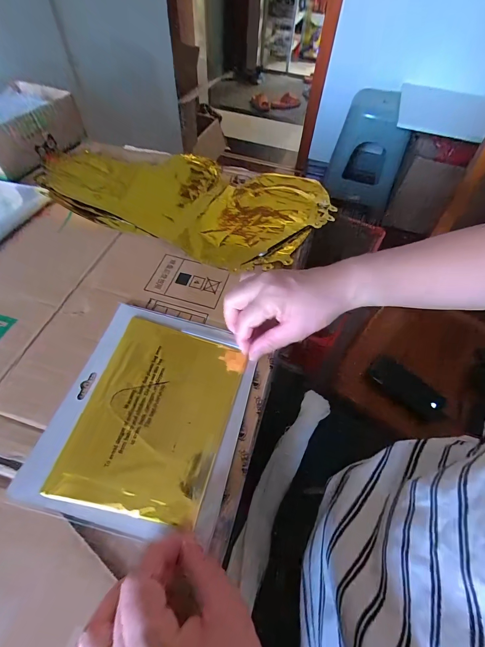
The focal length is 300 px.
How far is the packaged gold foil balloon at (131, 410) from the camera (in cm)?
27.7
